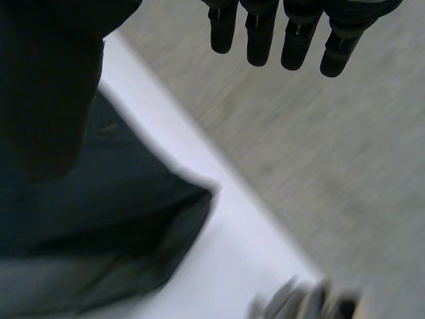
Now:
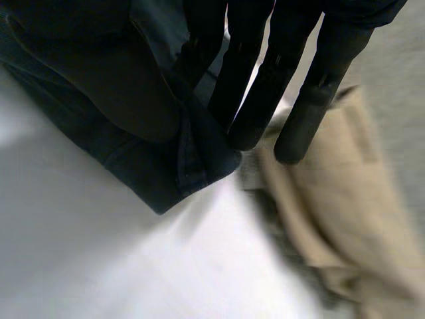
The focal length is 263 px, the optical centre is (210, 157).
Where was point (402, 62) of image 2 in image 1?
[401, 220]
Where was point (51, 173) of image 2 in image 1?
out of view
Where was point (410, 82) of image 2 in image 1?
[415, 241]
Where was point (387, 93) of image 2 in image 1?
[393, 249]
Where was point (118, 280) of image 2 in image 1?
out of view
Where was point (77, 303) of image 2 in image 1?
out of view
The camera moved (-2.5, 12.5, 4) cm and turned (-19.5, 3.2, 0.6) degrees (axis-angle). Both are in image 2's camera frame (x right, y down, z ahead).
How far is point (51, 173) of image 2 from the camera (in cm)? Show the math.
In image 1: out of view, so can't triangulate
Depth by eye ≈ 13.7 cm
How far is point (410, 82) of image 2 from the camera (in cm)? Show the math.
In image 1: (415, 241)
Lens distortion: small
Corrected for the turn = (415, 241) rotated by (19.5, -3.2, -0.6) degrees = (384, 146)
Disparity in y = 146 − 82 = 64 px
Pixels from centre = 146 − 157 = -11 px
Depth = (focal length × move down − pixels from centre × move ahead) ÷ disparity = (263 × 12.5 − (-11) × 4) ÷ 64 = (3287.5 − (-44)) ÷ 64 = 3331.5 ÷ 64 = 52.1 cm
